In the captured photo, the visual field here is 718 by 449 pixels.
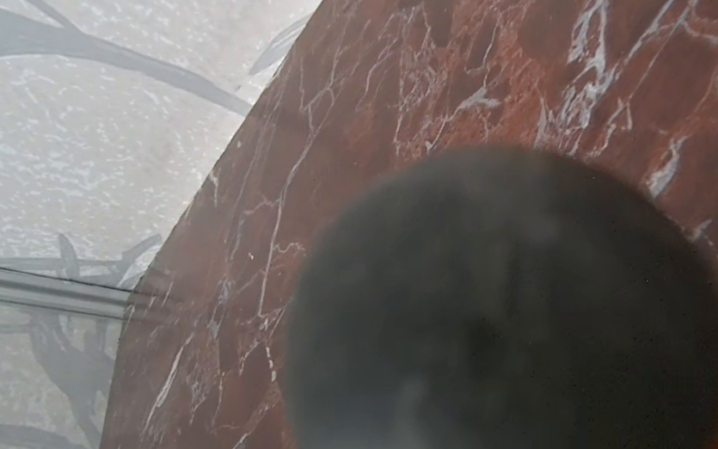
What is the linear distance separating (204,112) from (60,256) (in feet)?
1.028

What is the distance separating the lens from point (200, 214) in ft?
2.002

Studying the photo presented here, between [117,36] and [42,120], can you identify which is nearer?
[117,36]

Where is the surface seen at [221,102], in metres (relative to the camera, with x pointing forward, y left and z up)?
(0.612, 0.128, 0.114)

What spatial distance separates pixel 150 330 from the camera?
0.666 metres

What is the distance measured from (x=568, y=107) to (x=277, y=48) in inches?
15.86

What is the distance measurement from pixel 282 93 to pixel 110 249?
0.412m

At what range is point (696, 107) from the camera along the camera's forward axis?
152mm

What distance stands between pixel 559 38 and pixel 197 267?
0.434 meters

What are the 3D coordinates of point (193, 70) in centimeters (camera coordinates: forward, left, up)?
(58.2, 14.5, 13.6)

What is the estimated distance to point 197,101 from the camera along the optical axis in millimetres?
613

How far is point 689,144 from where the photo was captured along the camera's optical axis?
15.2 centimetres

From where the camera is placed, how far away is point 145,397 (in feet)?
2.008

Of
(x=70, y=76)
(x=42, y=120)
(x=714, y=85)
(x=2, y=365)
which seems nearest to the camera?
(x=714, y=85)

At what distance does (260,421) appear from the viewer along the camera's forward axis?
14.44 inches

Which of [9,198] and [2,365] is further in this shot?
[2,365]

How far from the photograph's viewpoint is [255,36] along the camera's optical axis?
21.61 inches

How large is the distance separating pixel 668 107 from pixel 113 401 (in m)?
0.692

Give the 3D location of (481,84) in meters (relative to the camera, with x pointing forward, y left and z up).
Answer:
(0.251, -0.055, 0.058)

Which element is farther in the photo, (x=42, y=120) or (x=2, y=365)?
(x=2, y=365)

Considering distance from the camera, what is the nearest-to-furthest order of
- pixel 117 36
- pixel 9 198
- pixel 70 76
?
pixel 117 36 < pixel 70 76 < pixel 9 198

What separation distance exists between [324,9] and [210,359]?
26.3 centimetres

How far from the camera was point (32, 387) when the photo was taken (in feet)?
2.636
